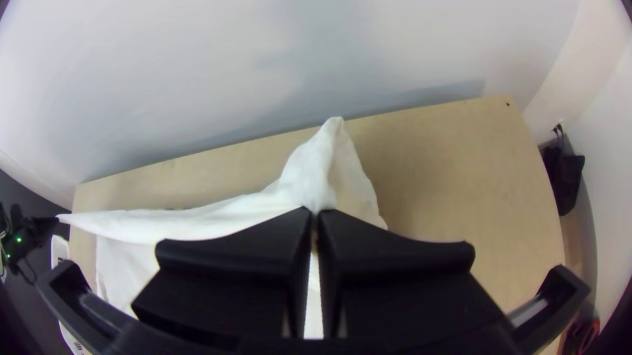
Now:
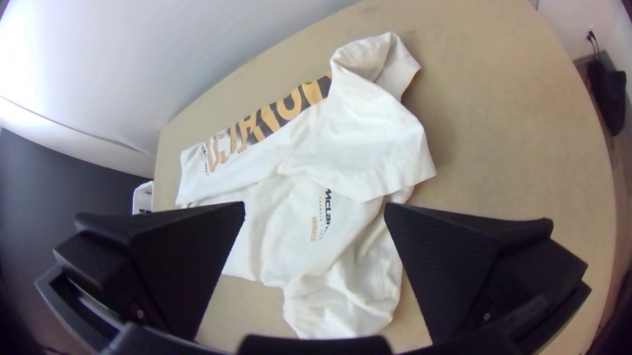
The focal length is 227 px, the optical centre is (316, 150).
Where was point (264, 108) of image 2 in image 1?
hidden
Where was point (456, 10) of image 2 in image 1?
[461, 180]
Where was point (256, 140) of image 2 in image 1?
hidden
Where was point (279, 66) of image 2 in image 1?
[198, 198]
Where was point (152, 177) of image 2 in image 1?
[72, 211]
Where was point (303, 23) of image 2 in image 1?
[239, 127]
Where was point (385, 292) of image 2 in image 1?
out of view
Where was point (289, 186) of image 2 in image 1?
out of view
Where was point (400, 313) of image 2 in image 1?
out of view
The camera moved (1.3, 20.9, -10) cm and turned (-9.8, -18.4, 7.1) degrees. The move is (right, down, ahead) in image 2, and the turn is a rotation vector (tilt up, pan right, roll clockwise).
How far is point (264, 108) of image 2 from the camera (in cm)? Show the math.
In image 1: hidden, so can't triangulate
Depth by eye ≈ 42.3 cm
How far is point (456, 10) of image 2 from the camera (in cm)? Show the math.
In image 1: (461, 180)
Lens distortion: too large to triangulate
Depth by eye ≈ 26.9 cm
